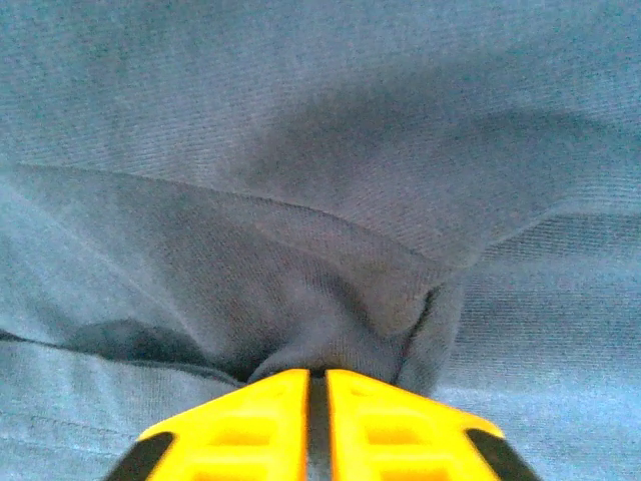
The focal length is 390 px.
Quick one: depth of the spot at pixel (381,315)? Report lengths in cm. ~8.5 centimetres
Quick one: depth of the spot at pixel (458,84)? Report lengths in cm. ~7.1 centimetres
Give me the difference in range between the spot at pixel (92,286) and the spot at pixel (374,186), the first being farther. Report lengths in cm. ~2.8 centimetres
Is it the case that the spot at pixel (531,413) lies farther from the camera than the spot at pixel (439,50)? yep
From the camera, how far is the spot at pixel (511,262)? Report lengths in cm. ~7.9 centimetres
